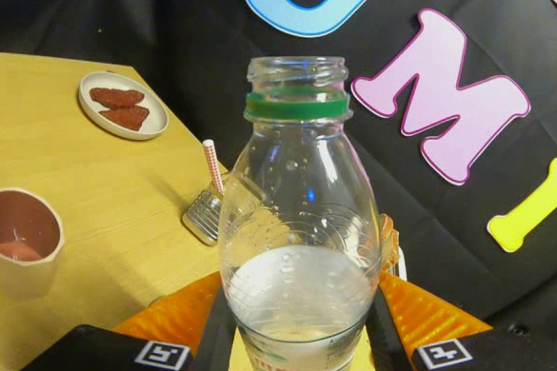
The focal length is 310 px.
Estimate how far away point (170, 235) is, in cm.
42.4
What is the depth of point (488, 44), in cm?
58.8
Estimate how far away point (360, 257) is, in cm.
9.7
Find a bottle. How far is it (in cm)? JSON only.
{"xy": [300, 219], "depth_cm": 9.3}
